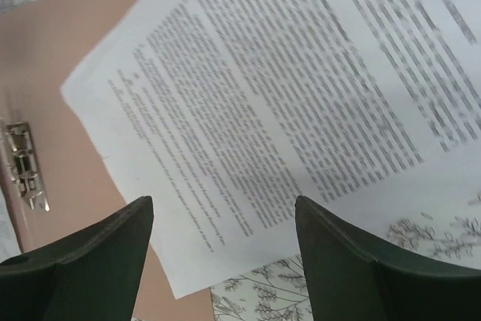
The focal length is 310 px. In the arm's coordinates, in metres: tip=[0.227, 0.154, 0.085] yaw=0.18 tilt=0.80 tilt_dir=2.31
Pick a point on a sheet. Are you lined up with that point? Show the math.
Sheet: pixel (246, 90)
Spot straight below the gripper: (274, 173)
Error right in the picture ≈ -0.020 m
Error up in the picture ≈ 0.052 m
Picture right, in the arm's axes = (cos(yaw), sin(yaw)) = (cos(0.18), sin(0.18)) = (0.984, 0.179)
Picture up, in the arm's axes = (-sin(yaw), cos(yaw)) = (-0.179, 0.984)
Move = error right · picture right + error up · picture up = -0.020 · (0.984, 0.179) + 0.052 · (-0.179, 0.984) = (-0.029, 0.048) m
Goal = tip + move = (0.227, 0.154) + (-0.029, 0.048) = (0.198, 0.202) m
Length of the move = √((-0.029)² + 0.048²) = 0.056 m
Lined up (within 0.02 m)? 0.056 ≥ 0.02, so no
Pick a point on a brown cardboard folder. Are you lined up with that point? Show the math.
Brown cardboard folder: pixel (26, 52)
Spot straight below the gripper: (274, 173)
Error right in the picture ≈ -0.252 m
Error up in the picture ≈ 0.092 m
Picture right, in the arm's axes = (cos(yaw), sin(yaw)) = (cos(0.18), sin(0.18)) = (0.984, 0.179)
Picture up, in the arm's axes = (-sin(yaw), cos(yaw)) = (-0.179, 0.984)
Move = error right · picture right + error up · picture up = -0.252 · (0.984, 0.179) + 0.092 · (-0.179, 0.984) = (-0.264, 0.045) m
Goal = tip + move = (0.227, 0.154) + (-0.264, 0.045) = (-0.037, 0.199) m
Length of the move = √((-0.264)² + 0.045²) = 0.268 m
Lined up (within 0.02 m)? 0.268 ≥ 0.02, so no
